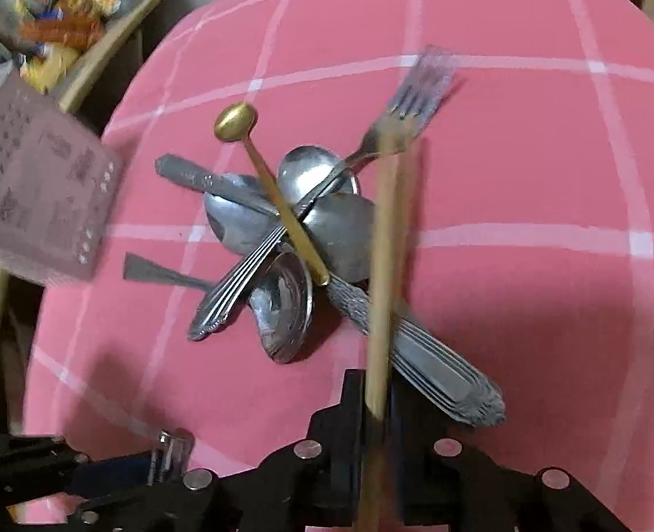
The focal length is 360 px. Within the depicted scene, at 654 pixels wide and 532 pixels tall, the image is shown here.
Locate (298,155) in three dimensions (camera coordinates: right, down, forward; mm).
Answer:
(-14, -50, 156)

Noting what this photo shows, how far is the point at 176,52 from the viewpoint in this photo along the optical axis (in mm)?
266

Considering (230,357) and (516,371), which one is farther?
(230,357)

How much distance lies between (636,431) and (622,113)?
0.134 metres

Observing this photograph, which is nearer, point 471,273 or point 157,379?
point 471,273

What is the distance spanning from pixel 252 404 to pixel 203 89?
21.6 cm

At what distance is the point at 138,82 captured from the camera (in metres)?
0.288

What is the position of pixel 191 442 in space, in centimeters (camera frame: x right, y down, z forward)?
(-6.4, 7.8, 13.9)

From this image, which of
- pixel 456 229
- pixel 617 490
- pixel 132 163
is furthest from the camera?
pixel 132 163

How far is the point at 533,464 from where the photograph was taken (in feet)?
0.282

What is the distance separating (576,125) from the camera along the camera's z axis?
0.383 ft

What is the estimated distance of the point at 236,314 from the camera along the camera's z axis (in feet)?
0.507

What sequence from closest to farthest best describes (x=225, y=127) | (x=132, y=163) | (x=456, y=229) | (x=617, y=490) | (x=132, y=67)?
(x=617, y=490)
(x=456, y=229)
(x=225, y=127)
(x=132, y=163)
(x=132, y=67)

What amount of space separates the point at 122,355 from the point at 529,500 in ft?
0.668

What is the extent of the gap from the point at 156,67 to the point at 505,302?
354 mm

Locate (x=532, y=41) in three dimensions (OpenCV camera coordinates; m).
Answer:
(0.103, -0.122, 0.136)

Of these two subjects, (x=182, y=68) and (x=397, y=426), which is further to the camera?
(x=182, y=68)

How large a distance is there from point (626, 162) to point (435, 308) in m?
0.102

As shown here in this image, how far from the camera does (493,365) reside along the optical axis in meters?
0.103

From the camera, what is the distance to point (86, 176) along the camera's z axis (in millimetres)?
198

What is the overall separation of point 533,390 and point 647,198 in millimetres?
88

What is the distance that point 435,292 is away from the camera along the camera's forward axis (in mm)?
122

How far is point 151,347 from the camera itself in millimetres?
169
